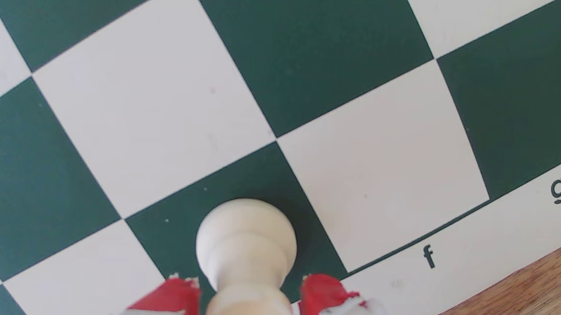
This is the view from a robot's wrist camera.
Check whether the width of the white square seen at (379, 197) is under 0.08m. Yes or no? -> Yes
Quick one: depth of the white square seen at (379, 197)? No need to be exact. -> 0.12m
